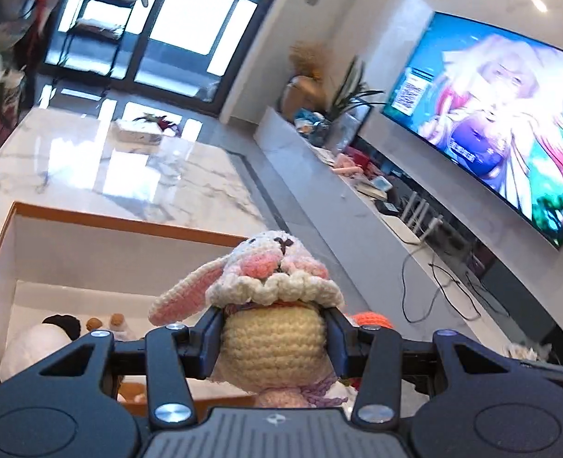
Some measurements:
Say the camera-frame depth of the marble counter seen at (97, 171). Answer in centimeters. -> 60.1 cm
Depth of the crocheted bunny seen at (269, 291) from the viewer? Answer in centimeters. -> 12.3 cm
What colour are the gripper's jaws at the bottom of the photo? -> Black
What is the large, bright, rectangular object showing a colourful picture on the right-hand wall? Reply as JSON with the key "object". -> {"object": "screen"}
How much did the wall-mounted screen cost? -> The photo can't tell us its price.
